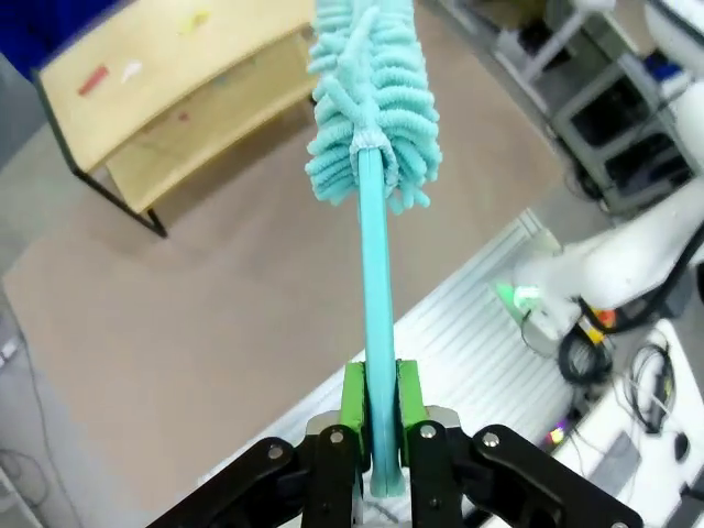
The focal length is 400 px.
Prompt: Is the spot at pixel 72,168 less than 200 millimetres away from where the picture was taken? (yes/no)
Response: no

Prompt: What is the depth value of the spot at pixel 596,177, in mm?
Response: approximately 1830 millimetres

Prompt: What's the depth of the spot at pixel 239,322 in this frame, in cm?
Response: approximately 70.2 centimetres

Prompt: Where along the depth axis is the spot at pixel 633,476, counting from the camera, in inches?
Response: approximately 31.2 inches

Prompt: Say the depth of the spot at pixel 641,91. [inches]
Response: approximately 49.1 inches

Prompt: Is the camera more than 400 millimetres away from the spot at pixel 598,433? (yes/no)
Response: yes

